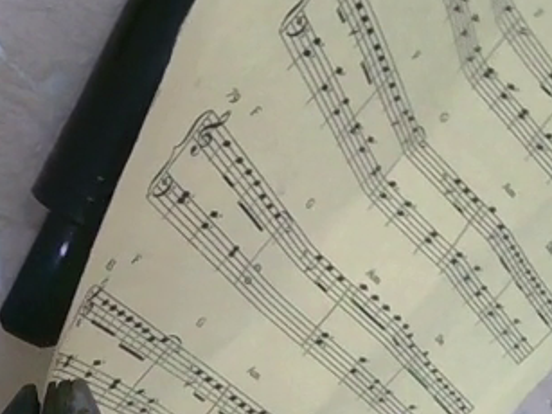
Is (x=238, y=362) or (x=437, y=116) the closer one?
(x=238, y=362)

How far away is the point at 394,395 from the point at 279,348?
0.050 metres

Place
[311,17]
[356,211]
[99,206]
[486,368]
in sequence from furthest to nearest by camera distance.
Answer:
[486,368]
[356,211]
[311,17]
[99,206]

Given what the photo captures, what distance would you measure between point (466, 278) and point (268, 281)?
0.072 metres

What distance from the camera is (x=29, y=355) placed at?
216 mm

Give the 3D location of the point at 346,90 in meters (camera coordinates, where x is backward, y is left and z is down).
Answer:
(-0.219, -0.017, -0.031)

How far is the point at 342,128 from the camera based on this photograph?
8.71 inches

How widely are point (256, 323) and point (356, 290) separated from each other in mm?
35

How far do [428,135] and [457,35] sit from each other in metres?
0.029

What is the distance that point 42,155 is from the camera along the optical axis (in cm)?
20.7

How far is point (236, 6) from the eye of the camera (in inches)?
7.56

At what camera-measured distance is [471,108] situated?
24.5 centimetres

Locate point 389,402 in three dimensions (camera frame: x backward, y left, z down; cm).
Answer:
(-25.5, -3.4, 6.2)

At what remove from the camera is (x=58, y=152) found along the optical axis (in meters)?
0.187

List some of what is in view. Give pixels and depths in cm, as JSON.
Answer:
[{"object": "black pipe", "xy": [139, 76], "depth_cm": 18.5}]

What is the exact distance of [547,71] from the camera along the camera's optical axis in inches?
10.00

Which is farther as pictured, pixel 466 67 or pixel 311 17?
pixel 466 67

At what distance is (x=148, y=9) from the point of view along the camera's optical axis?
185mm
